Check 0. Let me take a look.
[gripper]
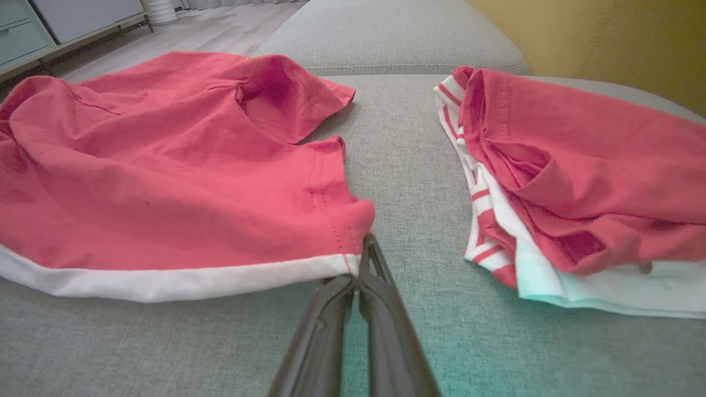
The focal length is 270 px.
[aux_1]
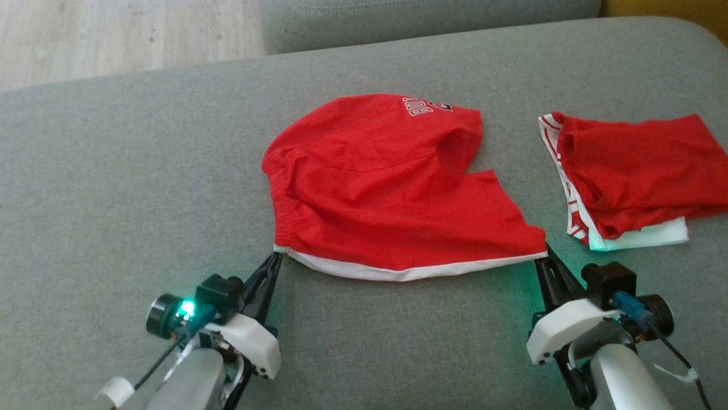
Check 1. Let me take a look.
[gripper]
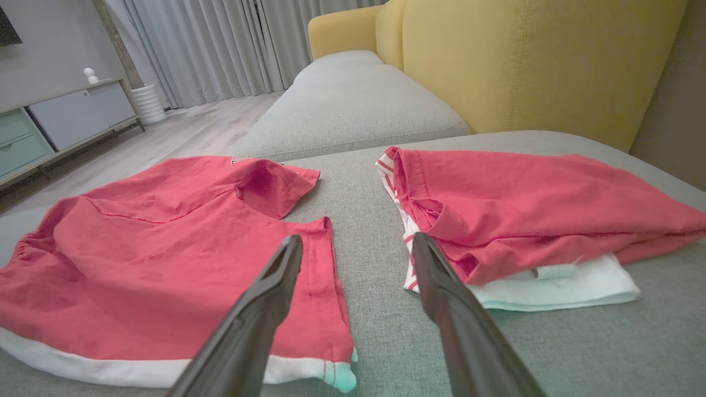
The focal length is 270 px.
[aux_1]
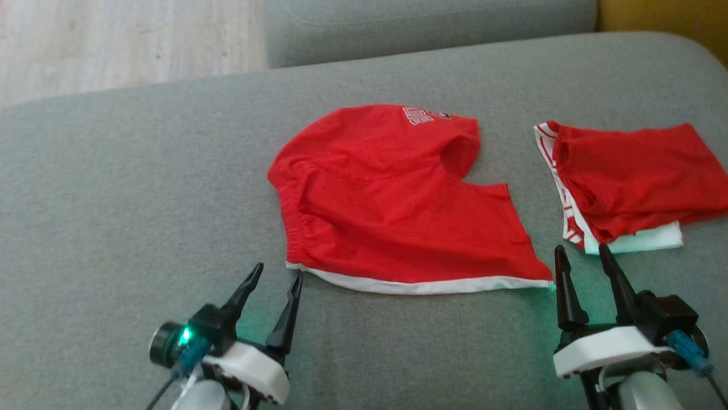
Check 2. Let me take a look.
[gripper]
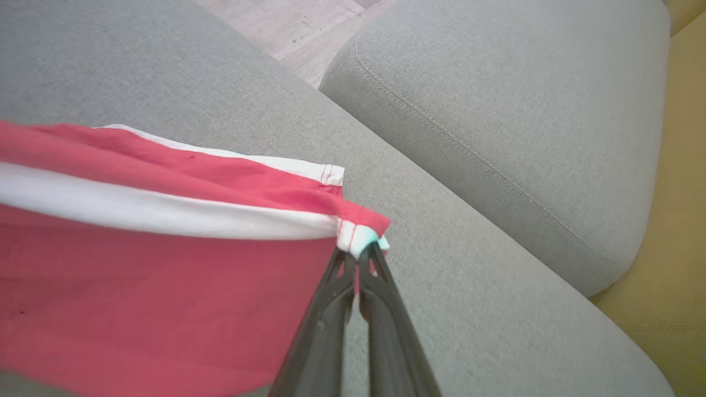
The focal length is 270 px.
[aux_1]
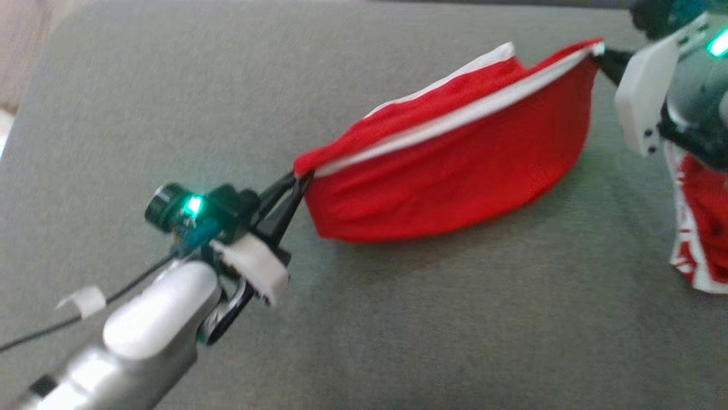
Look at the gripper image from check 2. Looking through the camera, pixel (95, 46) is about two hundred forty-seven millimetres away.
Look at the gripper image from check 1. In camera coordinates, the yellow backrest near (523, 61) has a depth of four hundred sixty-one millimetres.
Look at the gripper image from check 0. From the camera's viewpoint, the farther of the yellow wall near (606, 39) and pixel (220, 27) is pixel (220, 27).
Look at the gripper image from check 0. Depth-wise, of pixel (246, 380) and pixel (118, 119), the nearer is pixel (246, 380).
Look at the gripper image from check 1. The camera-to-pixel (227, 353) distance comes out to sixty-one millimetres.
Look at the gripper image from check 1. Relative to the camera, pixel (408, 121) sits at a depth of five hundred eighty-four millimetres.
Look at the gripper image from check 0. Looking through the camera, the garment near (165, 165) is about one hundred sixty-two millimetres away.
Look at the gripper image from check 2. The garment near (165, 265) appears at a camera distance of one hundred seventy-five millimetres.
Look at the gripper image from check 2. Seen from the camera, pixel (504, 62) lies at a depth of four hundred six millimetres.
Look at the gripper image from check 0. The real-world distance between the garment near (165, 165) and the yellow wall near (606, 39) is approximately five hundred eighty-seven millimetres.
